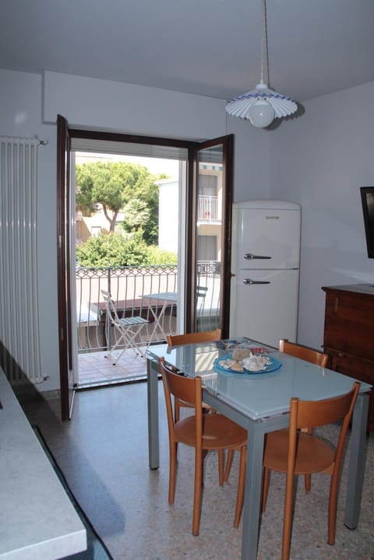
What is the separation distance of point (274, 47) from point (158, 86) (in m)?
1.28

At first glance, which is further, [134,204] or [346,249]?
[134,204]

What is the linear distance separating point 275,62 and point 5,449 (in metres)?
3.06

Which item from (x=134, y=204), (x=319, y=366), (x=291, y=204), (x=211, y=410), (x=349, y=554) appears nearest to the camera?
(x=349, y=554)

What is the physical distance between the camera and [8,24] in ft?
8.73

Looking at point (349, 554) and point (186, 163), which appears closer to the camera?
point (349, 554)

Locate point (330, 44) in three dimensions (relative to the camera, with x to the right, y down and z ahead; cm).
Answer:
(91, -149, 288)

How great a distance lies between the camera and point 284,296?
4266 mm

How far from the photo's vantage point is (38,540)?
2.73ft

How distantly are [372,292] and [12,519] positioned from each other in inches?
114

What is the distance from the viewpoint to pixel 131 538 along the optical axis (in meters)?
2.18

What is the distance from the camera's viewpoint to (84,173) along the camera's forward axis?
9875 mm

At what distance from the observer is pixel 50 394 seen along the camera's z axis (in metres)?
3.94

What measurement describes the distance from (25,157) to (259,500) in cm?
303

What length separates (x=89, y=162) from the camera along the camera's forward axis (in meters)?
9.82

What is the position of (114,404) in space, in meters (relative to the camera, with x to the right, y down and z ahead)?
(-0.61, 1.06, 3.86)

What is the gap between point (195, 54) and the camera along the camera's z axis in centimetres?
309

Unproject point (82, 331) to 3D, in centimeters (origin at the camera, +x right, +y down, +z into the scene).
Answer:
(-151, 75, 660)

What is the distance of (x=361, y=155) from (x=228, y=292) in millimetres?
1604

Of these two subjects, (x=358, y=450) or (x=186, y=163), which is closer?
(x=358, y=450)

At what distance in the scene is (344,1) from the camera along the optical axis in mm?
2307

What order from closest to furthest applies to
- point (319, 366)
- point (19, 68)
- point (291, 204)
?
point (319, 366) < point (19, 68) < point (291, 204)

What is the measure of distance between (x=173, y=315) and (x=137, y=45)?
16.7 ft
